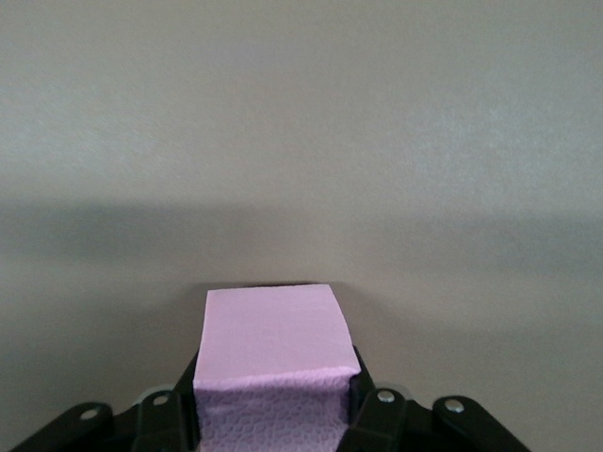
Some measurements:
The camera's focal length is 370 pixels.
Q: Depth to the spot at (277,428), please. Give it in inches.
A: The spot at (277,428) sits 4.7 inches from the camera.
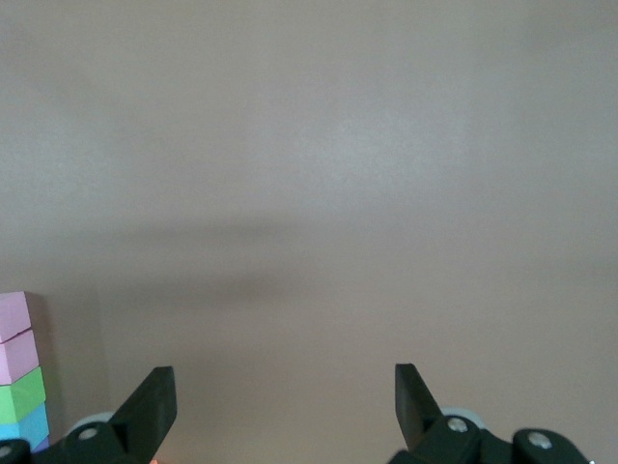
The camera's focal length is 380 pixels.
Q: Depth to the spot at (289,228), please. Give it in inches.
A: The spot at (289,228) sits 23.0 inches from the camera.
